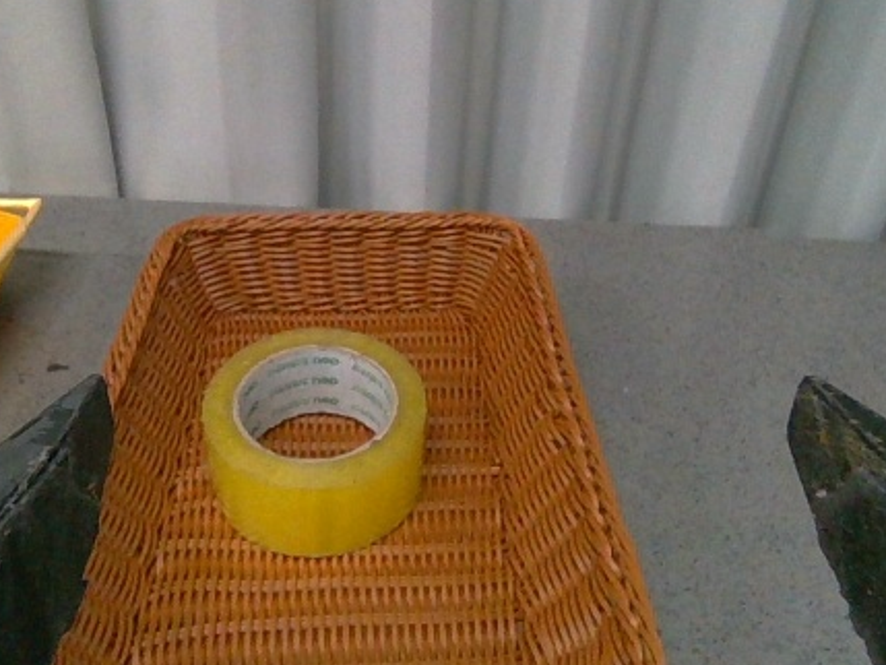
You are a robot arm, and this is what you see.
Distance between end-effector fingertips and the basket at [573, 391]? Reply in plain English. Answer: The gap between the jaw tips and the basket at [573, 391] is about 0.325 metres.
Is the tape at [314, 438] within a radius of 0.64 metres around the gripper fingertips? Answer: Yes.
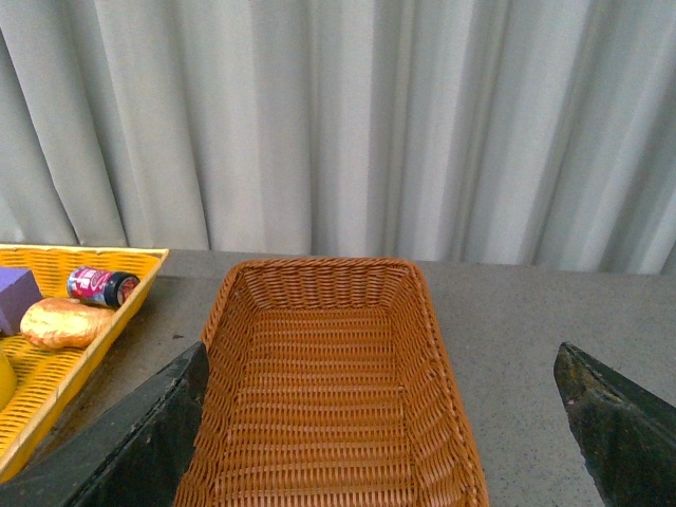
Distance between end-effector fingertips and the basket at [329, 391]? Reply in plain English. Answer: The gap between the jaw tips and the basket at [329, 391] is about 0.351 metres.
